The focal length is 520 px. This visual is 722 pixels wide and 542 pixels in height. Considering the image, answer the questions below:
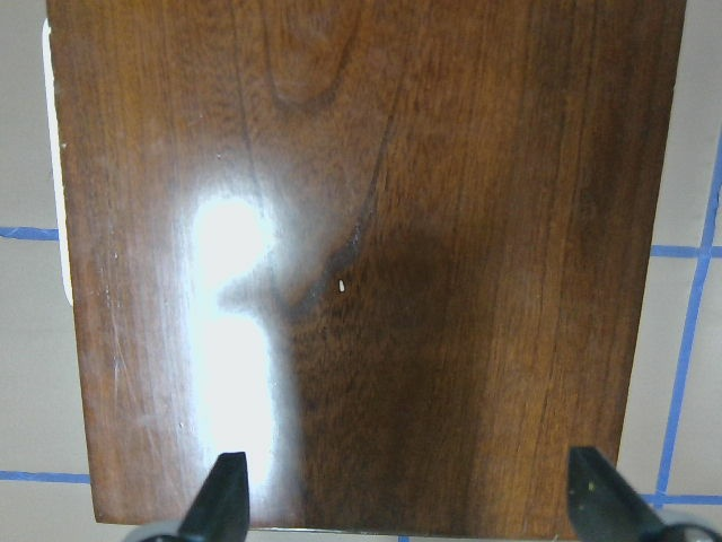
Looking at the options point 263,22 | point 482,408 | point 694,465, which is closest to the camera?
point 263,22

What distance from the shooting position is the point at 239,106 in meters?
0.218

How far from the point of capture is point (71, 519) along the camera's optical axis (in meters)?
0.506

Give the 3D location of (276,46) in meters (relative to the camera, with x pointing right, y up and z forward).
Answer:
(-0.035, 0.092, 0.213)

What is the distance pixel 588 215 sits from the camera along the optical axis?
0.747 feet

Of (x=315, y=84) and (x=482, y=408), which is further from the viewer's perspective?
(x=482, y=408)

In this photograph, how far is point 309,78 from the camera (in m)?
0.216

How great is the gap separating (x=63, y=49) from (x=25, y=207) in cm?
28.2

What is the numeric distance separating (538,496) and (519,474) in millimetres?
16

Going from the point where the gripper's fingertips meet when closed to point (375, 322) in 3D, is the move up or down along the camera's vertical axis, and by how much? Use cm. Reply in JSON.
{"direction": "up", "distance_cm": 3.5}

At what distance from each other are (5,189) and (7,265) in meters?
0.066

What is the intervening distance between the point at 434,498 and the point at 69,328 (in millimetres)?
364

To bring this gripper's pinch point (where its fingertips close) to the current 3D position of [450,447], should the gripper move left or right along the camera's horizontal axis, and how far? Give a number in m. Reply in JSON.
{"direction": "right", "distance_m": 0.030}

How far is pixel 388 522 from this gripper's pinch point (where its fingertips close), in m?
0.126

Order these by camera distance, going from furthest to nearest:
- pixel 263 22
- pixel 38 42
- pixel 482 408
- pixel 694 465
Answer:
pixel 694 465
pixel 38 42
pixel 482 408
pixel 263 22

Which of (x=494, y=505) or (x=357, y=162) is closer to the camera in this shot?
(x=357, y=162)

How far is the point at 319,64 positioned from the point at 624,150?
133mm

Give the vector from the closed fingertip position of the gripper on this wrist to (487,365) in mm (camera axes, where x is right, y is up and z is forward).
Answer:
(45, 14, 84)

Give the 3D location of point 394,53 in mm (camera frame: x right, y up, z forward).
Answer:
(12, 90, 214)

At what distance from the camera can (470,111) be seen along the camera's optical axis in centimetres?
21.8

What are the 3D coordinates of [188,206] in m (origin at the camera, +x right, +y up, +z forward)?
(-0.076, 0.029, 0.227)

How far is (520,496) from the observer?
261 millimetres

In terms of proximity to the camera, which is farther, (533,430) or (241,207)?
(533,430)

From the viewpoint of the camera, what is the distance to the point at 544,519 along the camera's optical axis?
265 millimetres

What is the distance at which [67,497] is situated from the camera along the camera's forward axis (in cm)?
50.0

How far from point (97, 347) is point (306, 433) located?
0.345 feet

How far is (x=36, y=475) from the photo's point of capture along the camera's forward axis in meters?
0.496
